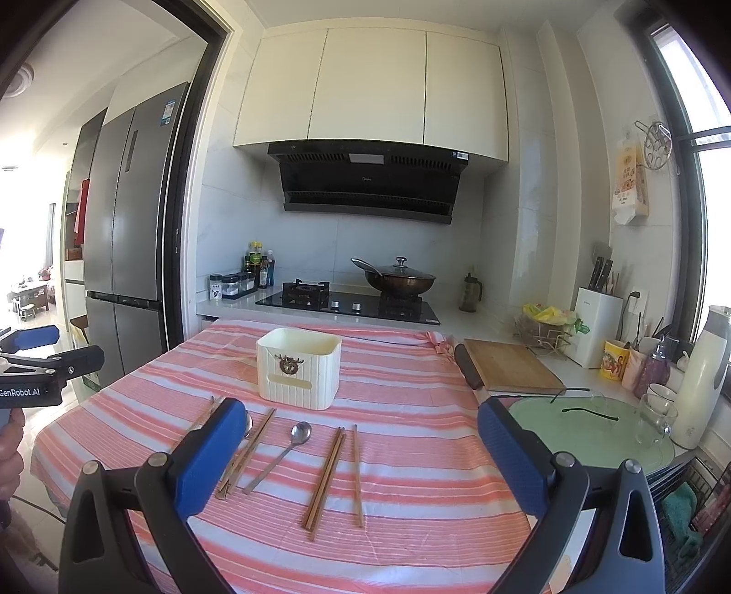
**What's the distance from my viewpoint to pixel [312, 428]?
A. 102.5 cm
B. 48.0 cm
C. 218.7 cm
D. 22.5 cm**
B

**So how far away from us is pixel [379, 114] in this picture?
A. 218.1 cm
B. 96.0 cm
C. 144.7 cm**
B

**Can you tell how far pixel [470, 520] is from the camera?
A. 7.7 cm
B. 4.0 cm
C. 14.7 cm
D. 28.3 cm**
D

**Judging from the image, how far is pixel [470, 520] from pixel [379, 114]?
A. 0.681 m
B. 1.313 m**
B

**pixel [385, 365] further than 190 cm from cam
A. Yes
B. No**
B

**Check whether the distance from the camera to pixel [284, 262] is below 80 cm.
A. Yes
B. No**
B

